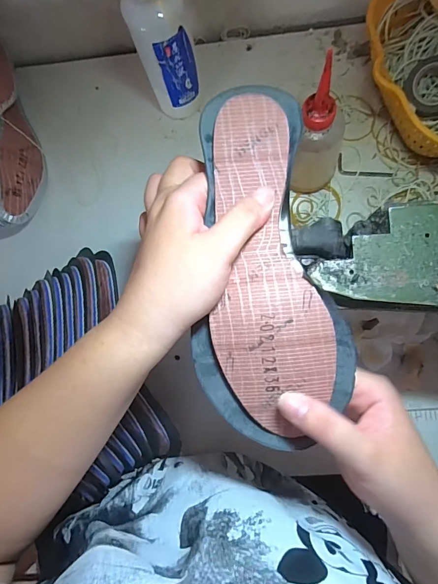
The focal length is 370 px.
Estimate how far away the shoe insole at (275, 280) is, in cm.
24.9
